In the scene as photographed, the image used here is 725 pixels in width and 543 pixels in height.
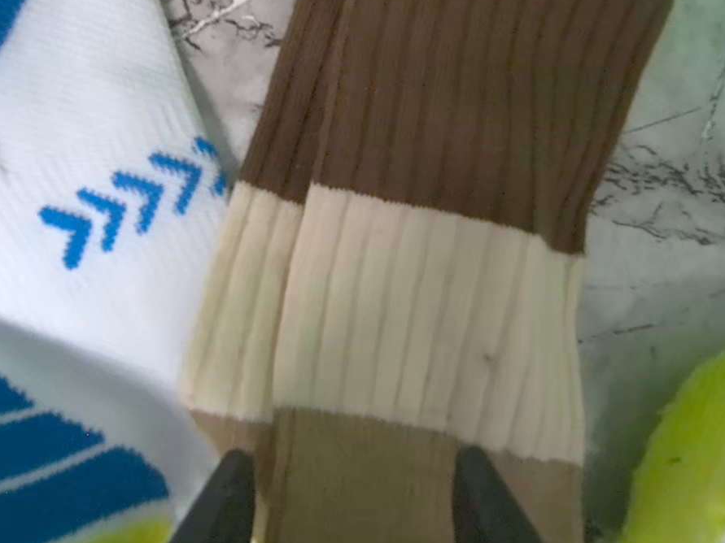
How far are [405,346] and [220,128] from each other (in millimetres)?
63

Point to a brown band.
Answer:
(442,83)

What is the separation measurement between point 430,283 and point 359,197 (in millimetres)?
22

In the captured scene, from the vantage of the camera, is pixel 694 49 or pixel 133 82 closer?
pixel 133 82

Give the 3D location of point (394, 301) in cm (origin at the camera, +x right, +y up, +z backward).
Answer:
(0.6, -0.5, -11.2)

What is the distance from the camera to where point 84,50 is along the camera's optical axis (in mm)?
113

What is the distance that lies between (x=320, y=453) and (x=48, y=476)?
0.05m

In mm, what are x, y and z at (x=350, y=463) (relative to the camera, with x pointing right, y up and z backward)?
(-3, -33, -111)

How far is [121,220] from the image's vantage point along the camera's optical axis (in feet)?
0.39

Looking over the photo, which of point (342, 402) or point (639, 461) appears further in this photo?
point (639, 461)

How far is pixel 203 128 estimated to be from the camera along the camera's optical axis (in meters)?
0.12

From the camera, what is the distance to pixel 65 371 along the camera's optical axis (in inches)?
4.87

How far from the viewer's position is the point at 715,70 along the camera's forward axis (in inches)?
5.58

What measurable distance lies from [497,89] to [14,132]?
0.10 m

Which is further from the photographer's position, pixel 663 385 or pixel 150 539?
pixel 663 385

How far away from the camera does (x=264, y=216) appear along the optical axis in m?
0.12

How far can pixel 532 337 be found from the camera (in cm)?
11.8

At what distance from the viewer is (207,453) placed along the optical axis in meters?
0.13
